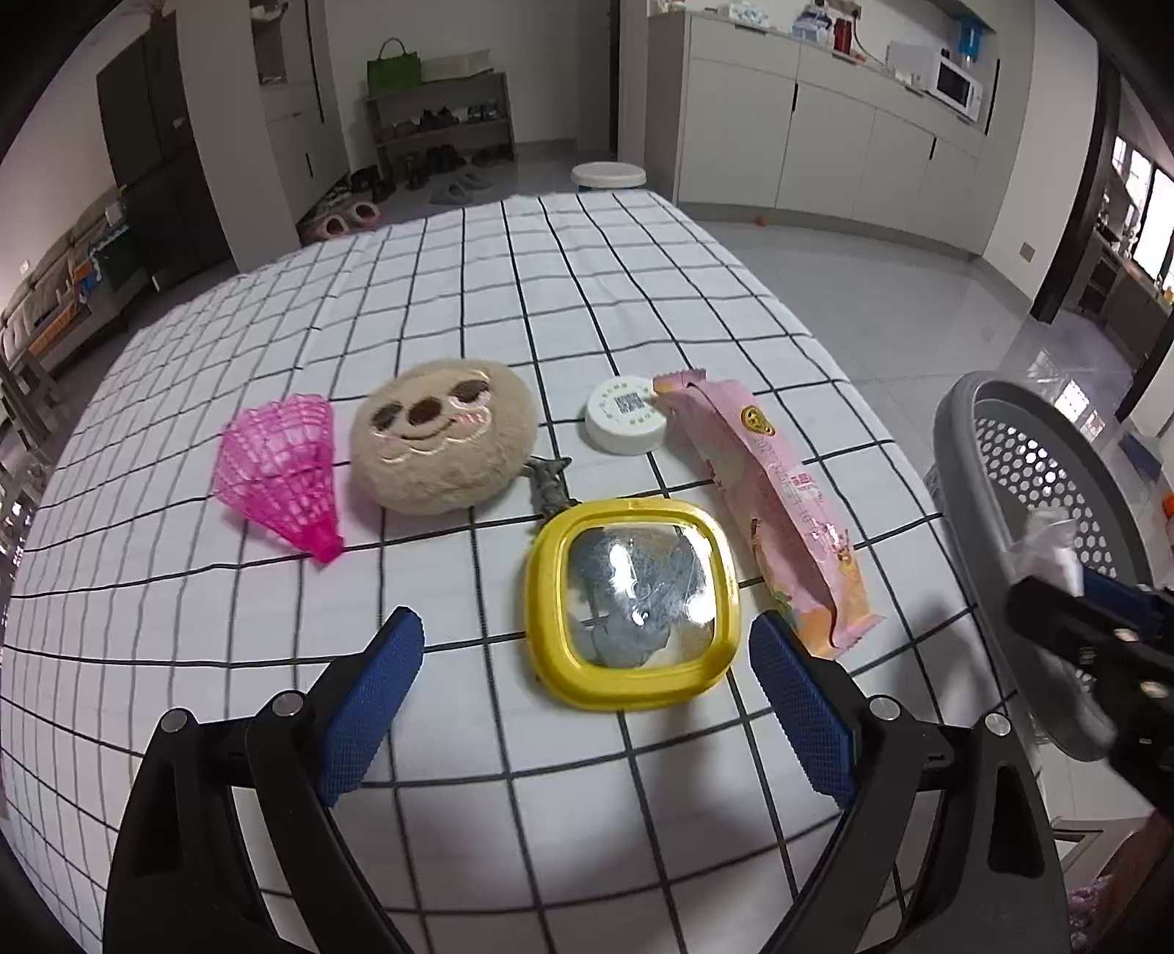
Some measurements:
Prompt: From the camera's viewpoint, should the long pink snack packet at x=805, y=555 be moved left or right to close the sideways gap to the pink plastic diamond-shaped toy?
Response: Left

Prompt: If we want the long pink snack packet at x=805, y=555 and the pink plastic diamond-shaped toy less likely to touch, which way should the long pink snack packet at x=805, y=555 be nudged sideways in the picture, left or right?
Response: Right

